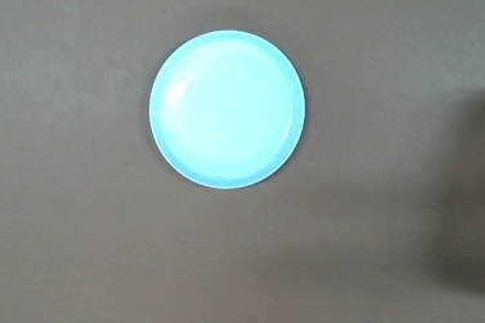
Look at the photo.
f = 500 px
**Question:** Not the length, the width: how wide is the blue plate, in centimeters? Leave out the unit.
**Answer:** 18.6

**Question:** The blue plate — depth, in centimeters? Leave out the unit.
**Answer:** 60.1

